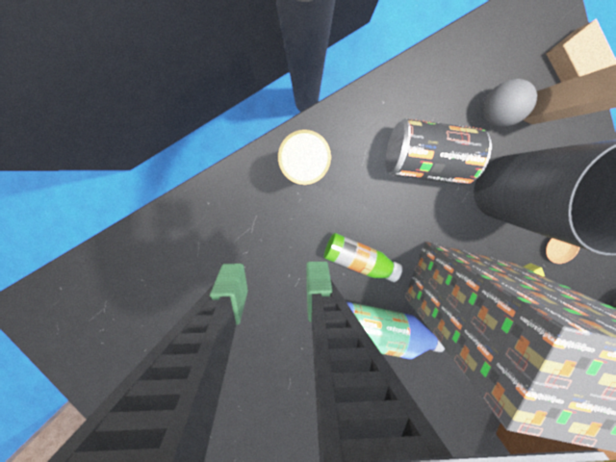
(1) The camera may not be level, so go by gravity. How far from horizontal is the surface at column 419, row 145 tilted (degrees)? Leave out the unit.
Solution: 2
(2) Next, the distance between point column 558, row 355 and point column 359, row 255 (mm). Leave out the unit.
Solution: 223
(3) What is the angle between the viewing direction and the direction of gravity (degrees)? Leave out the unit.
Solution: 14
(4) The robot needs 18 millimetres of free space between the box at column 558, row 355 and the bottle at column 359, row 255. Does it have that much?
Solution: yep
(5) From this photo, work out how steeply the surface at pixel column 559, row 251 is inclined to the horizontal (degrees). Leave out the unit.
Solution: 1
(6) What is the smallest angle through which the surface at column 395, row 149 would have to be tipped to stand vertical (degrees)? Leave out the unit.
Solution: 0
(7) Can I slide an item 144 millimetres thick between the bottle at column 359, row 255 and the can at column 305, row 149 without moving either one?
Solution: nope
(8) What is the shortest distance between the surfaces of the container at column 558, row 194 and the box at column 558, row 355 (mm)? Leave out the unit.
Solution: 55
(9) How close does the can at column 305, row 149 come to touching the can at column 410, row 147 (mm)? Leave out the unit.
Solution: 91
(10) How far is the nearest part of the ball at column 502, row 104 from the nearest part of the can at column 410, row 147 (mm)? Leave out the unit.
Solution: 25
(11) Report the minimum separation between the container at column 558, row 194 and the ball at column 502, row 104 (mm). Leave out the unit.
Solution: 40
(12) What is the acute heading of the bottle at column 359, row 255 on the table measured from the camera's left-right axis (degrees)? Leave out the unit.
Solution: 23
